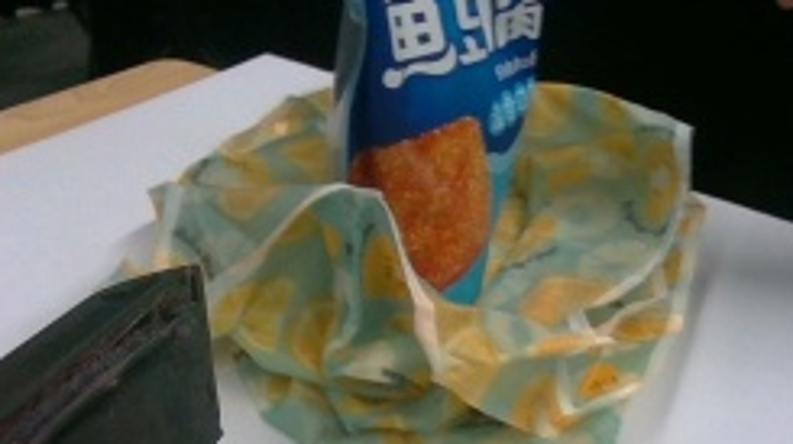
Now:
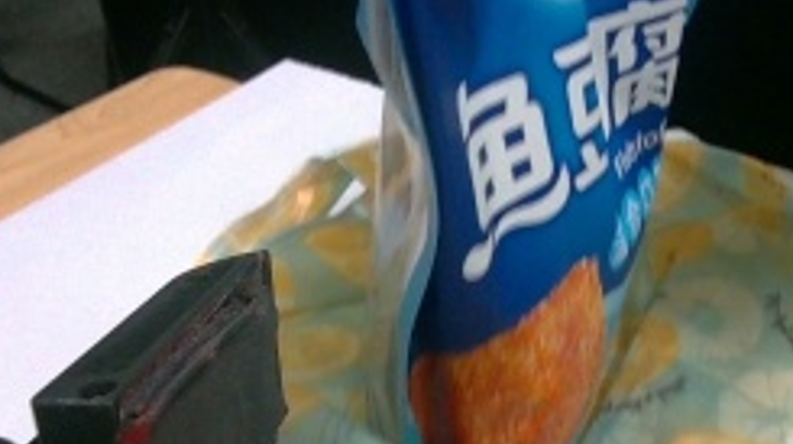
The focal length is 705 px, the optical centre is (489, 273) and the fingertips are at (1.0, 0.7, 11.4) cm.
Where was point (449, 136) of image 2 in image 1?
[378, 2]
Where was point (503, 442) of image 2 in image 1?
[415, 238]
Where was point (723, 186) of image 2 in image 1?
[588, 117]
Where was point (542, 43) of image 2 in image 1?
out of view
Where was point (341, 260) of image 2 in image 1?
[309, 165]
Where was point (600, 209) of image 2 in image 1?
[479, 84]
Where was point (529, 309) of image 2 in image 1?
[427, 130]
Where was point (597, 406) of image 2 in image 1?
[493, 270]
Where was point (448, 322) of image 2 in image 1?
[374, 116]
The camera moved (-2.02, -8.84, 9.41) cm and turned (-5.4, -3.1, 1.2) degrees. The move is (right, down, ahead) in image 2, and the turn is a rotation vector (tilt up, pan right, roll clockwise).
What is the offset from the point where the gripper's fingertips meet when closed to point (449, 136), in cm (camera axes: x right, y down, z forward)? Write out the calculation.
Same point in image 1: (378, 2)
Lens distortion: small
Corrected for the turn = (378, 2) rotated by (5.4, 3.1, -1.2) degrees = (406, -73)
Parallax in y = -73 - 136 = -209 px
Pixels from centre = -73 - 273 = -346 px
Depth = (focal length × move down - pixels from centre × move ahead) / parallax = (705 × (-8.84) - (-346) × 9.41) / (-209) = (-6232.2 - (-3255.86)) / (-209) = -2976.34 / (-209) = 14.2 cm
Right of the camera = (x - centre x) × depth / focal length = (449 - 489) × 14.2 / 705 = -0.8 cm
Down from the camera = (y - centre y) × depth / focal length = (136 - 273) × 14.2 / 705 = -2.8 cm
From the fingertips = (right, down, depth) - fingertips = (-0.8, -2.8, 14.2) - (1.0, 0.7, 11.4) = (-1.8, -3.5, 2.8) cm
Between the fingers? no
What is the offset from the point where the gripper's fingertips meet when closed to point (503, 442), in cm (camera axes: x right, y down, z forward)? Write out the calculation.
Same point in image 1: (415, 238)
Lens distortion: small
Corrected for the turn = (415, 238) rotated by (5.4, 3.1, -1.2) degrees = (451, 172)
Parallax in y = 172 - 442 = -270 px
Pixels from centre = 172 - 273 = -101 px
Depth = (focal length × move down - pixels from centre × move ahead) / parallax = (705 × (-8.84) - (-101) × 9.41) / (-270) = (-6232.2 - (-950.41)) / (-270) = -5281.79 / (-270) = 19.6 cm
Right of the camera = (x - centre x) × depth / focal length = (503 - 489) × 19.6 / 705 = 0.4 cm
Down from the camera = (y - centre y) × depth / focal length = (442 - 273) × 19.6 / 705 = 4.7 cm
From the fingertips = (right, down, depth) - fingertips = (0.4, 4.7, 19.6) - (1.0, 0.7, 11.4) = (-0.6, 4.0, 8.2) cm
Between the fingers? no
